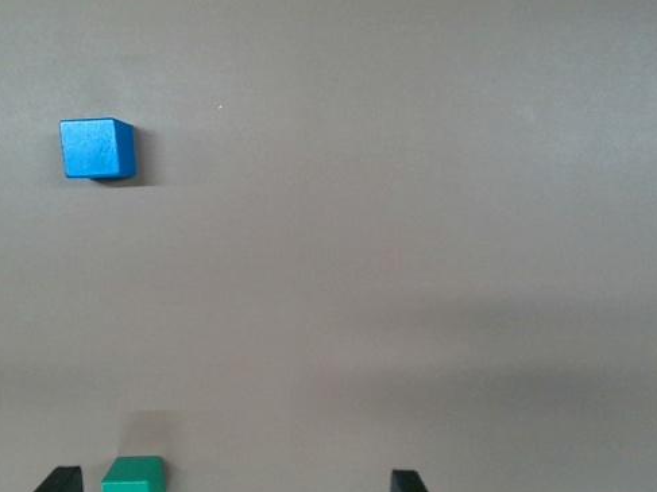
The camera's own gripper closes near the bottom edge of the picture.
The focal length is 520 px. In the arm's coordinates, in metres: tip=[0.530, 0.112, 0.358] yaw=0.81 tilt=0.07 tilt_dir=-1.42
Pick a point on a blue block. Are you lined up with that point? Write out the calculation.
Blue block: at (99, 148)
Where the gripper would land: (279, 289)
Gap right in the image ~ -0.152 m
Gap up in the image ~ 0.135 m
Image right, in the arm's axes = (cos(yaw), sin(yaw)) = (cos(0.81), sin(0.81)) = (0.689, 0.724)
Image up, in the arm's axes = (-sin(yaw), cos(yaw)) = (-0.724, 0.689)
Move = gap right * image right + gap up * image up = -0.152 * (0.689, 0.724) + 0.135 * (-0.724, 0.689) = (-0.202, -0.017) m
Target = tip + move = (0.530, 0.112) + (-0.202, -0.017) = (0.328, 0.095) m
Distance to move = sqrt((-0.202)**2 + (-0.017)**2) = 0.203 m
Lined up (within 0.02 m)? 0.203 >= 0.02, so no
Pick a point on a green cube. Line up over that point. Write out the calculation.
Green cube: at (134, 485)
Where the gripper would land: (279, 289)
Gap right in the image ~ -0.145 m
Gap up in the image ~ -0.191 m
Image right, in the arm's axes = (cos(yaw), sin(yaw)) = (cos(0.81), sin(0.81)) = (0.689, 0.724)
Image up, in the arm's axes = (-sin(yaw), cos(yaw)) = (-0.724, 0.689)
Move = gap right * image right + gap up * image up = -0.145 * (0.689, 0.724) + (-0.191) * (-0.724, 0.689) = (0.038, -0.237) m
Target = tip + move = (0.530, 0.112) + (0.038, -0.237) = (0.568, -0.125) m
Distance to move = sqrt(0.038**2 + (-0.237)**2) = 0.240 m
Already lined up (within 0.02 m)? 0.240 >= 0.02, so no
